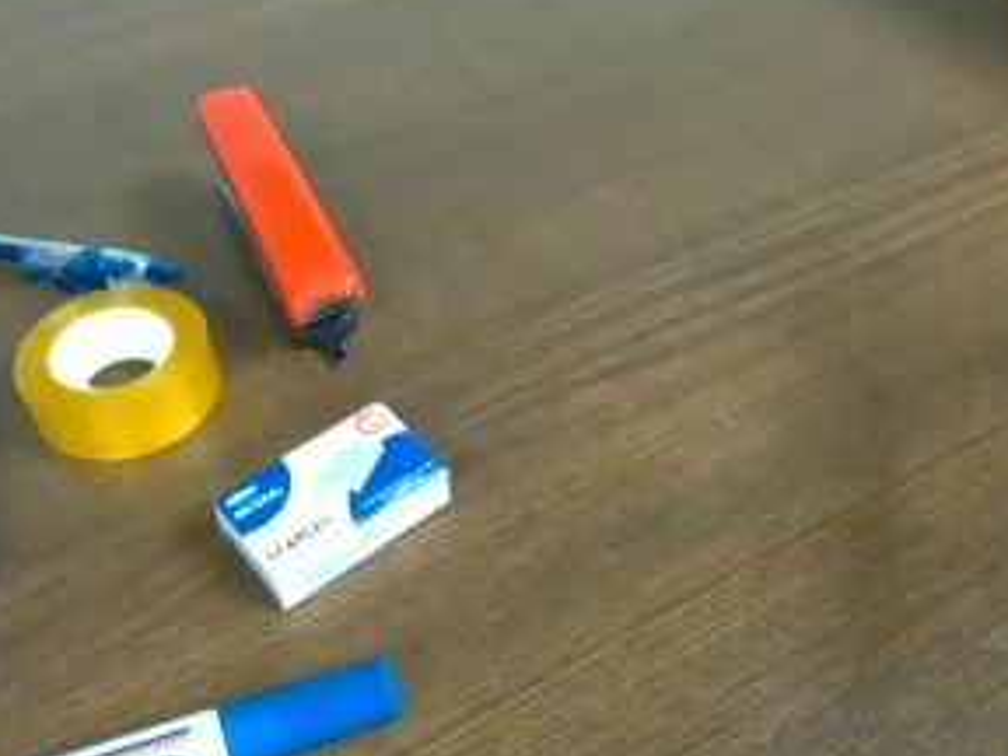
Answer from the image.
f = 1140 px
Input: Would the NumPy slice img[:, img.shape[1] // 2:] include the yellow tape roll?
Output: no
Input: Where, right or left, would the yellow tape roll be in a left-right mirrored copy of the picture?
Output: right
